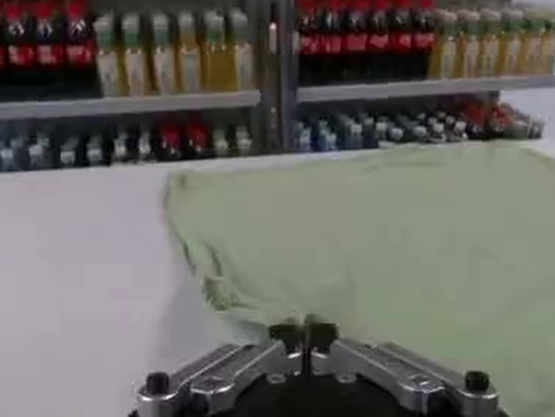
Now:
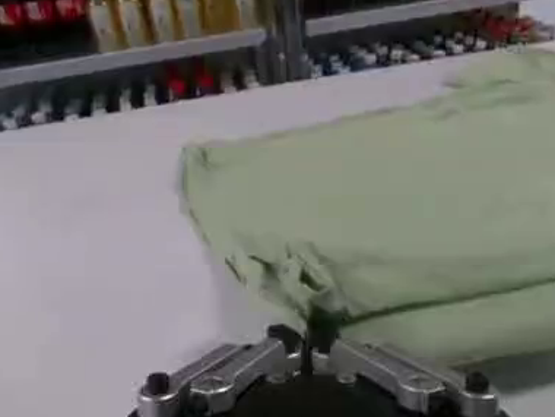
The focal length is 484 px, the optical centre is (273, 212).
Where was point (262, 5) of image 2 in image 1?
[259, 71]
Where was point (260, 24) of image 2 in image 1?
[256, 87]
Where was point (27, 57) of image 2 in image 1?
[32, 95]
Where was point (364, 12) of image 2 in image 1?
[353, 86]
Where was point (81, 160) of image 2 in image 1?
[70, 209]
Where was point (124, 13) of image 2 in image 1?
[130, 65]
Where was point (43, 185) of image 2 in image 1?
[32, 230]
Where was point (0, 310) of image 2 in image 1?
out of view
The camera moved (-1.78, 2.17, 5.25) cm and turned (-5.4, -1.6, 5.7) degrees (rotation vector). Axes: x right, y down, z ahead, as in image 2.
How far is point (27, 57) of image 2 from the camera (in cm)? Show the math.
Match in image 1: (32, 95)
Lens distortion: small
Corrected for the turn = (32, 95) rotated by (5.4, 1.6, -5.7) degrees = (30, 72)
Disparity in y = 72 - 57 = 15 px
Pixels from centre = 72 - 212 = -140 px
Depth = (focal length · move down - pixels from centre · move ahead) / disparity = (484 · 2.17 - (-140) · 5.25) / 15 = (1050.28 - (-735)) / 15 = 1785.28 / 15 = 119.0 cm
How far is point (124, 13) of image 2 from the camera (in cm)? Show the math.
Match in image 1: (130, 65)
Lens distortion: small
Corrected for the turn = (130, 65) rotated by (5.4, 1.6, -5.7) degrees = (124, 30)
Disparity in y = 30 - 13 = 17 px
Pixels from centre = 30 - 212 = -182 px
Depth = (focal length · move down - pixels from centre · move ahead) / disparity = (484 · 2.17 - (-182) · 5.25) / 17 = (1050.28 - (-955.5)) / 17 = 2005.78 / 17 = 118.0 cm
